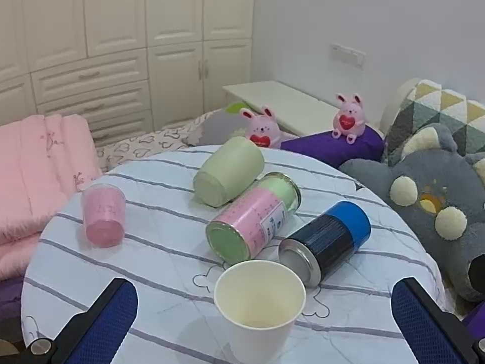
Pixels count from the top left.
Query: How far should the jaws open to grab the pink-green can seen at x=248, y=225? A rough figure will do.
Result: Roughly 6 centimeters
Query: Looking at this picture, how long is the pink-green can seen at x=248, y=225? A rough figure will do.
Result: Roughly 14 centimeters
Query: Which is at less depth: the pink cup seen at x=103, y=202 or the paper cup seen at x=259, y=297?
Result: The paper cup
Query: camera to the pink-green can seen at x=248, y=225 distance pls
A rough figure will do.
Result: Roughly 35 centimeters
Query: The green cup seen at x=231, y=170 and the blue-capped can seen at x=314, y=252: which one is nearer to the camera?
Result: The blue-capped can
